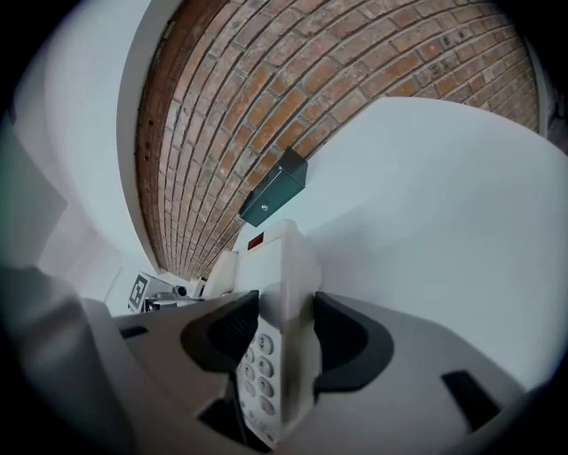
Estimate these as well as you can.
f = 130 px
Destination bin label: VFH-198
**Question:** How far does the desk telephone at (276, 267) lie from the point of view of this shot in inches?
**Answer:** Looks like 4.0 in.

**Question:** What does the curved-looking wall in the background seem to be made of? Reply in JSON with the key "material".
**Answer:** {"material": "brick"}

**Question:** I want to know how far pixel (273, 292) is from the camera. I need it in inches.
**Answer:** Estimated at 3.8 in.

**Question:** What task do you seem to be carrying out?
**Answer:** Gripping or moving a phone-like object

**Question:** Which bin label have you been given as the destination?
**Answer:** The destination bin label is VFH-198.

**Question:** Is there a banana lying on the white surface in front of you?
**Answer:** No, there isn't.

